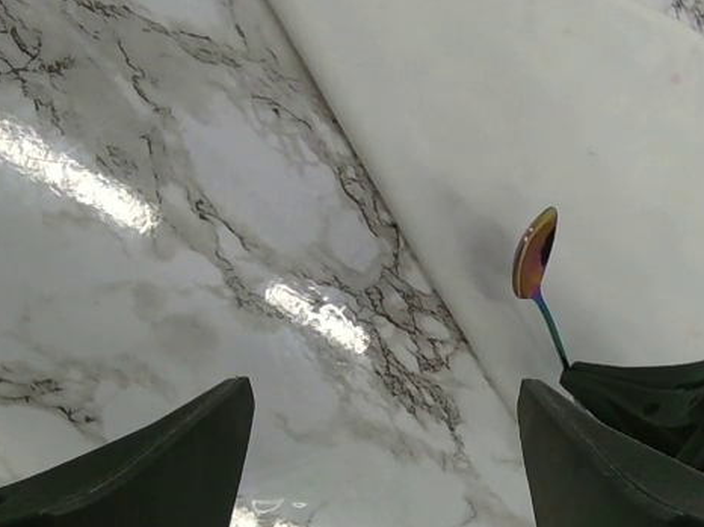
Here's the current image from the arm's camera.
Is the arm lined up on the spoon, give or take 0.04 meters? no
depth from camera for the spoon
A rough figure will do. 0.28 meters
